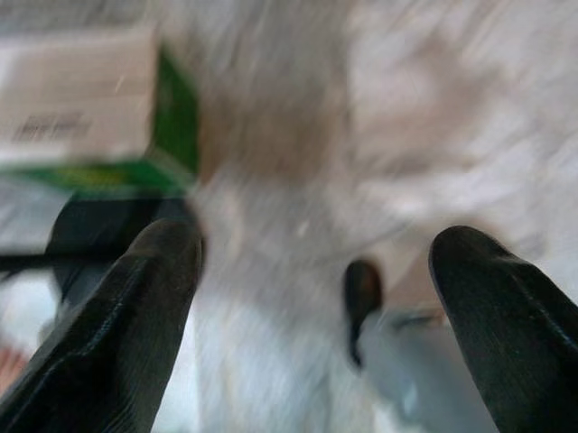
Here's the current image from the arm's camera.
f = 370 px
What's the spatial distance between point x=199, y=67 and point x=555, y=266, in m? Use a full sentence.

The vector from point x=199, y=67 to point x=555, y=266 has a length of 0.733 meters.

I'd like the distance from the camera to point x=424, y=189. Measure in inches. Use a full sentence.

Point x=424, y=189 is at a depth of 25.3 inches.

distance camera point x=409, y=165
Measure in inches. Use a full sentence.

The z-distance from the camera to point x=409, y=165 is 25.6 inches.

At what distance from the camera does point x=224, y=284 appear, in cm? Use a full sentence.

In camera coordinates, point x=224, y=284 has a depth of 66.6 centimeters.

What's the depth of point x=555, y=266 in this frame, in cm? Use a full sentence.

From where the picture was taken, point x=555, y=266 is about 59.6 centimeters away.

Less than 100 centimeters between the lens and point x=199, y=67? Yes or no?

yes

